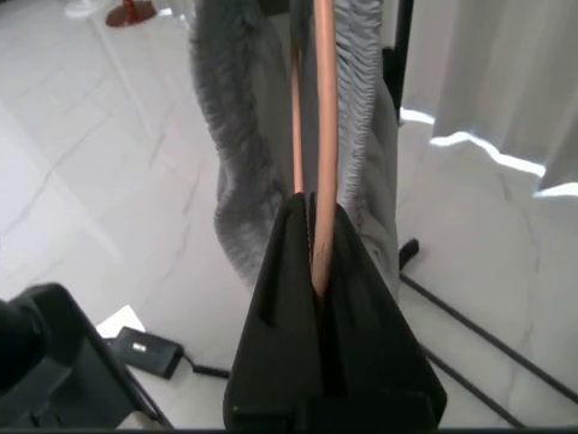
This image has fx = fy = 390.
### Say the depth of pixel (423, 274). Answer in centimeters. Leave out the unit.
119.5

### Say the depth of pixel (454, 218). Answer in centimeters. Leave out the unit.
130.8

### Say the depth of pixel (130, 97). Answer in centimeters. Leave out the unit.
201.2

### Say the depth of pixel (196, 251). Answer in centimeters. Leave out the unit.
135.3

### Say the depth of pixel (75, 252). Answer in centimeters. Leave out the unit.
139.5

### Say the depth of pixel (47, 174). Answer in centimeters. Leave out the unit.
169.0

